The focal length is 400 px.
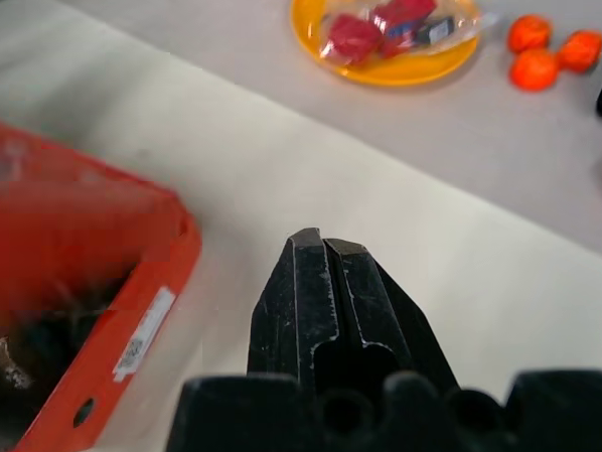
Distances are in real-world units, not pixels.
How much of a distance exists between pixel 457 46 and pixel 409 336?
0.458m

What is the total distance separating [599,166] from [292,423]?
0.427 meters

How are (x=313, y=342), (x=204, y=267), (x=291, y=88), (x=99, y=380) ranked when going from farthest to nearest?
(x=291, y=88) > (x=204, y=267) > (x=99, y=380) > (x=313, y=342)

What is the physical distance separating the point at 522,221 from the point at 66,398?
35.3 cm

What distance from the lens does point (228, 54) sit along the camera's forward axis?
0.442 metres

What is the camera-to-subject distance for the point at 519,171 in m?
0.367

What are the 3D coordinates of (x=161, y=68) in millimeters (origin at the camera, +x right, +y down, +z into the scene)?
(-153, -172, 435)

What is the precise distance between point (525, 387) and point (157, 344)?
274 millimetres

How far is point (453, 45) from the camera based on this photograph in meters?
0.434

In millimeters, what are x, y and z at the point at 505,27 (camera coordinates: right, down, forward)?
(234, -227, 458)

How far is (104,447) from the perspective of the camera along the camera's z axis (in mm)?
252

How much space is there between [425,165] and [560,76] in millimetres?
196

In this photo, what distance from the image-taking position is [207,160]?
1.226 ft

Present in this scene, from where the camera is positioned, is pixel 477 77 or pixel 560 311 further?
pixel 477 77

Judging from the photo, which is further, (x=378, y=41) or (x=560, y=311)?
(x=378, y=41)

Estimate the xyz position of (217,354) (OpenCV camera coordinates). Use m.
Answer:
(-0.059, 0.092, 0.283)

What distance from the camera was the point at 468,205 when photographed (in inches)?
13.74

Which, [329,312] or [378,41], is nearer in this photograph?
[329,312]

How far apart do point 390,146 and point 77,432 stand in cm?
33.1

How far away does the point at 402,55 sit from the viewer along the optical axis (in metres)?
0.436

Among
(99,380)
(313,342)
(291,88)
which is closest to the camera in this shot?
(313,342)

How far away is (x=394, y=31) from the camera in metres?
0.424

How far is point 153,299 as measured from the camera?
10.53 inches
